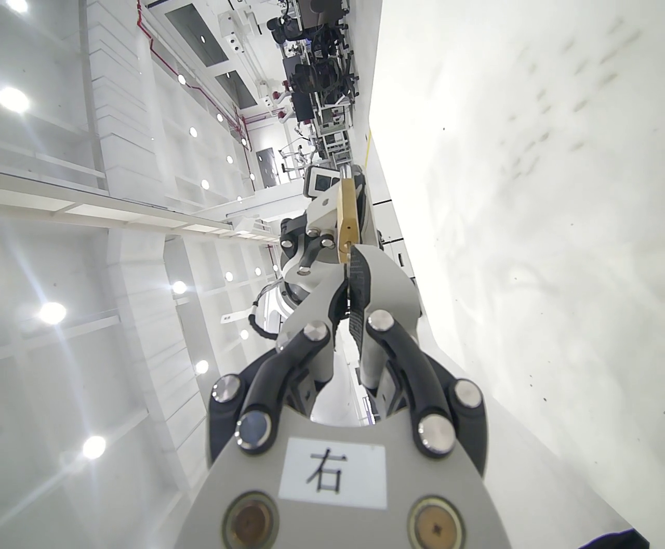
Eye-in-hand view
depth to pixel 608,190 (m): 0.116
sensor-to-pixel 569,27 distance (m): 0.105
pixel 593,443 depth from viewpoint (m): 0.172
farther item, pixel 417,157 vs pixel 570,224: pixel 417,157
